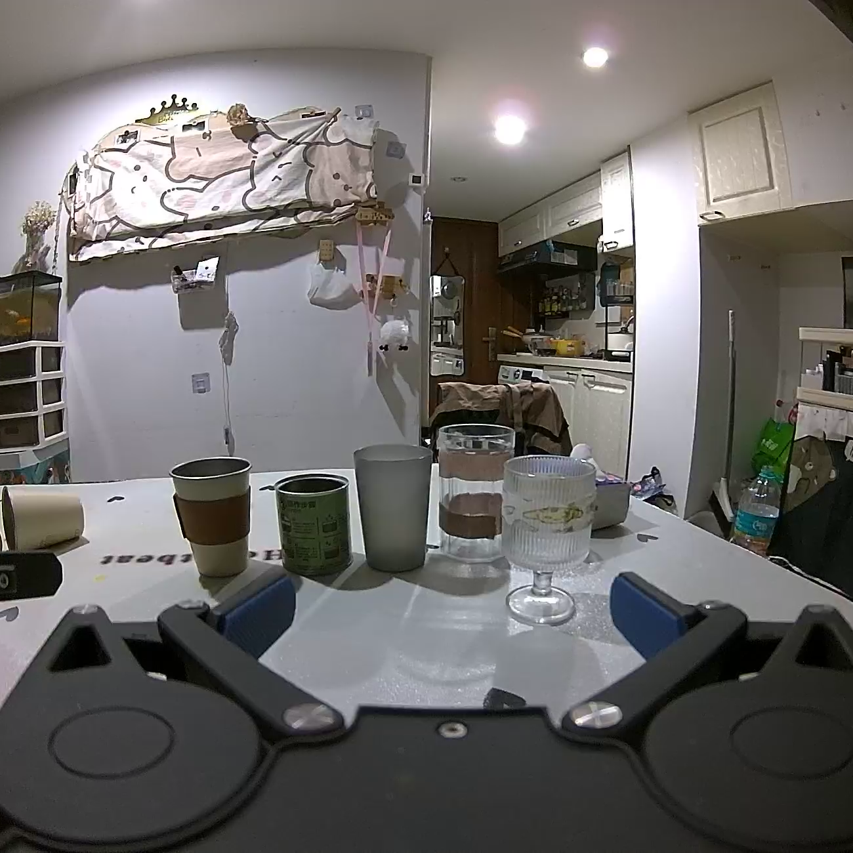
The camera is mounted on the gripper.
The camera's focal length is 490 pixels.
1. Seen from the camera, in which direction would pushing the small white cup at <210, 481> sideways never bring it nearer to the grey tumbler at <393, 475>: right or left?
left
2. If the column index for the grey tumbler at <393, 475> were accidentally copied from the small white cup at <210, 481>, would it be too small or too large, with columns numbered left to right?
too small
